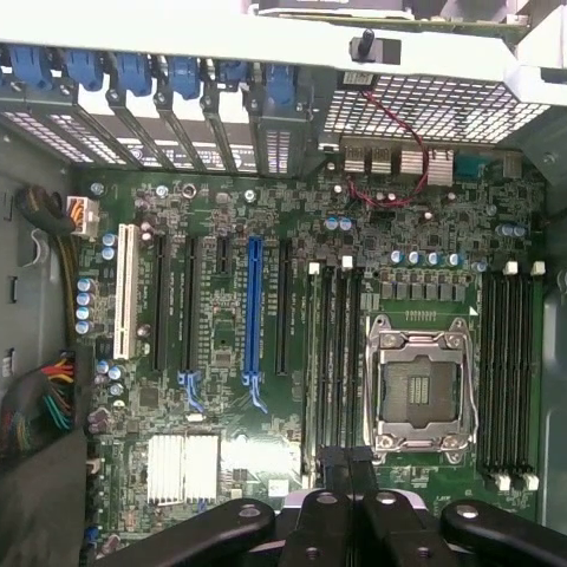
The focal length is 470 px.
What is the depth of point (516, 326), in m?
0.34
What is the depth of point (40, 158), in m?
0.27
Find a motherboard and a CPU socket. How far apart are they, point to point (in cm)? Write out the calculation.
Motherboard: at (268, 321), depth ≈ 32.1 cm
CPU socket: at (421, 410), depth ≈ 32.8 cm
Offset across the image ≈ 12.4 cm
Depth offset = 32.8 - 32.1 = 0.7 cm
Straight-line distance = √(offset across the image² + depth offset²) = √(12.4² + 0.7²) = 12.4 cm
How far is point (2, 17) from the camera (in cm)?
16.3
